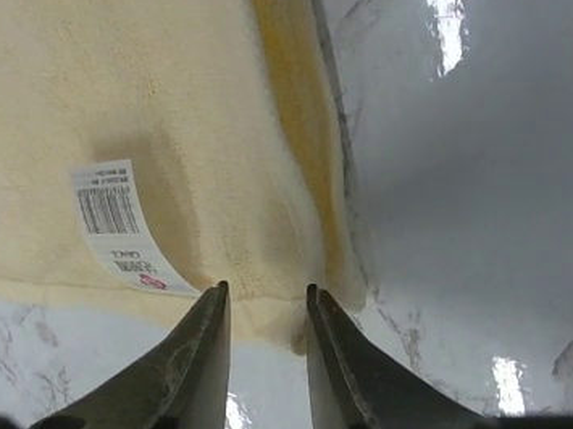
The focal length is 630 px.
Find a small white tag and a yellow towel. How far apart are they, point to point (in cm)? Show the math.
Small white tag: pixel (110, 215), depth: about 16.9 cm
Yellow towel: pixel (7, 8), depth: about 16.8 cm
Difference across the image: about 6.2 cm
Depth difference = 16.9 - 16.8 = 0.1 cm
Straight-line distance = sqrt(difference across the image^2 + depth difference^2) = sqrt(6.2^2 + 0.1^2) = 6.2 cm
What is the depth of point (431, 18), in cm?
11.8
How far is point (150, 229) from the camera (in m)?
0.17
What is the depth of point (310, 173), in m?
0.14
